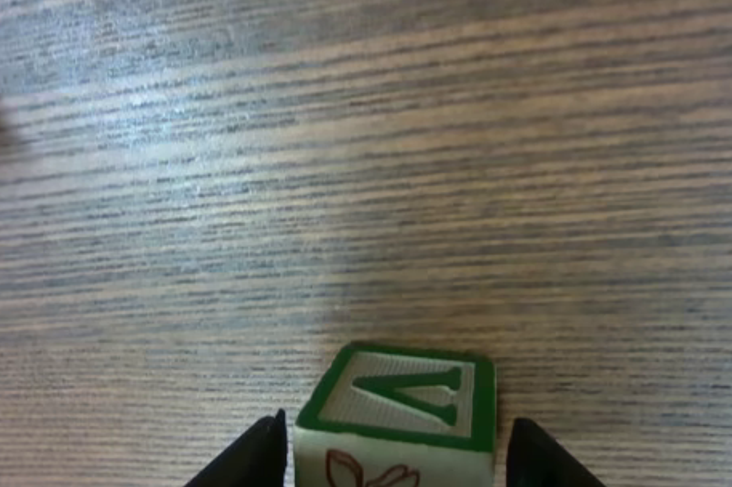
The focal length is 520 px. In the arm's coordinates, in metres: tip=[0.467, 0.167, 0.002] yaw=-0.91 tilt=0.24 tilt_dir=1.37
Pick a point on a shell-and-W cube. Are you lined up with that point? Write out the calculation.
Shell-and-W cube: at (396, 418)
Going straight down, the gripper lands at: (396, 442)
Gap right in the picture ≈ 0.001 m
Gap up in the picture ≈ 0.012 m
Picture right, in the arm's axes = (cos(yaw), sin(yaw)) = (cos(-0.91), sin(-0.91)) = (0.614, -0.790)
Picture up, in the arm's axes = (-sin(yaw), cos(yaw)) = (0.790, 0.614)
Move = gap right × picture right + gap up × picture up = 0.001 × (0.614, -0.790) + 0.012 × (0.790, 0.614) = (0.010, 0.007) m
New position = tip + move = (0.467, 0.167) + (0.010, 0.007) = (0.477, 0.174) m
Distance to move = √(0.010² + 0.007²) = 0.012 m
Lined up (within 0.02 m)? 0.012 < 0.02, so yes
